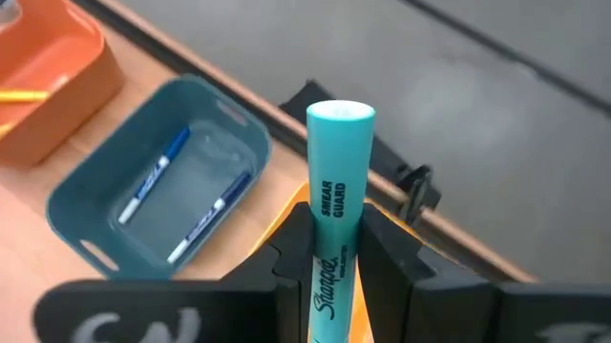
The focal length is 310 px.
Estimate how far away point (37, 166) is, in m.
0.37
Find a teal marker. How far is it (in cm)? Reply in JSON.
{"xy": [336, 181], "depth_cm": 8.5}
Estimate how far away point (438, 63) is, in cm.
138.6
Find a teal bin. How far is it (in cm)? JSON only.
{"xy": [105, 206], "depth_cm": 34.8}
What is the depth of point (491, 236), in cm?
115.5
